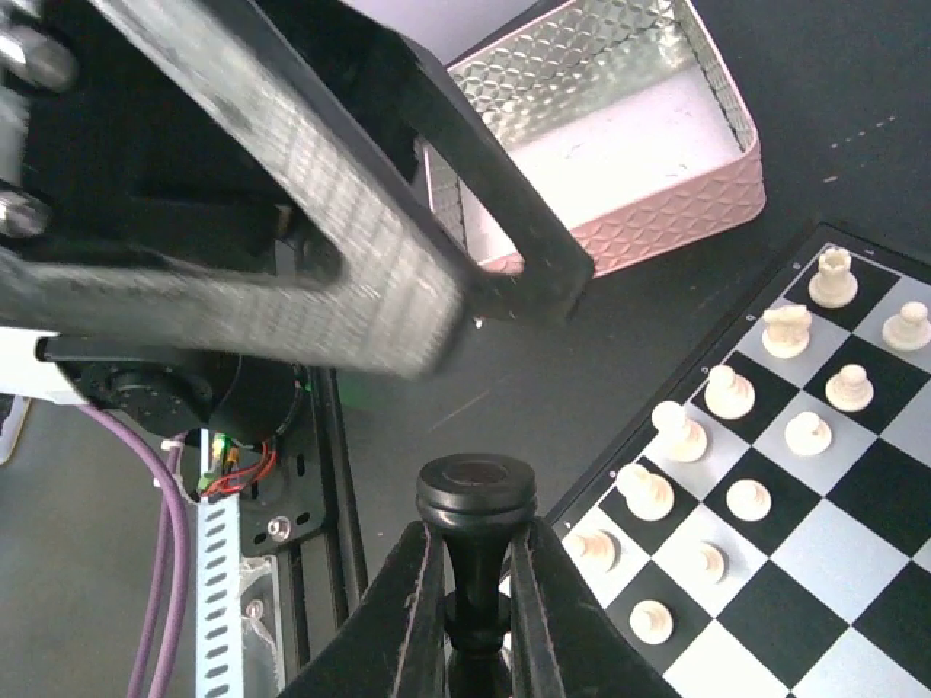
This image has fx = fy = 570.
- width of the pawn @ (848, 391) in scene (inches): 0.6
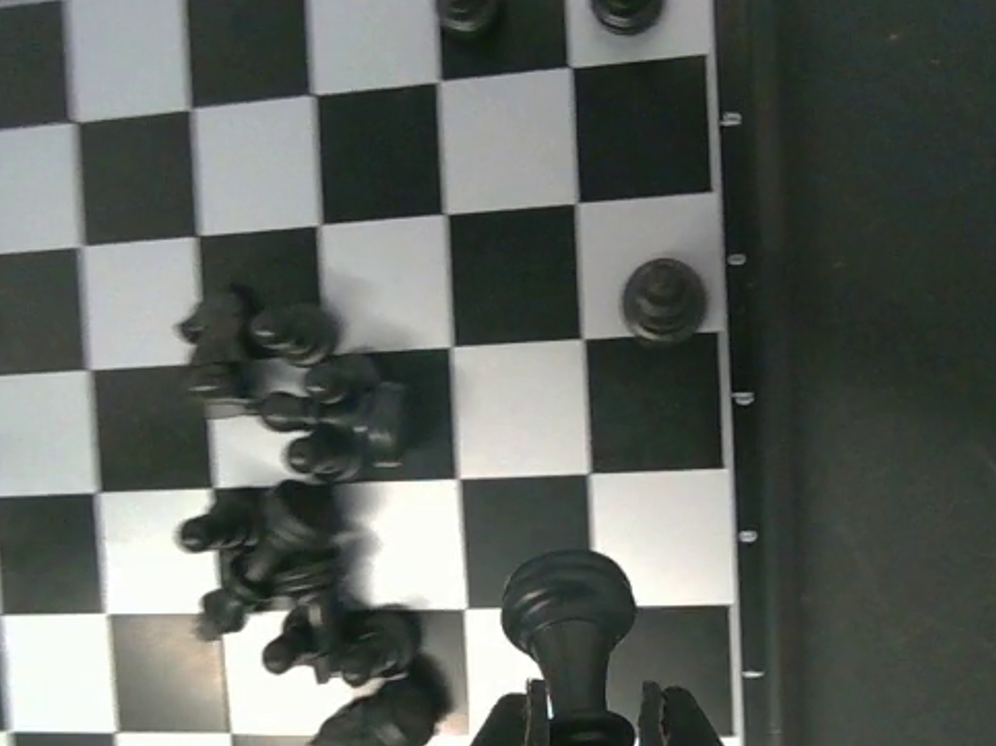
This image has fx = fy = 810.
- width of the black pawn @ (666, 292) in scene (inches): 0.7
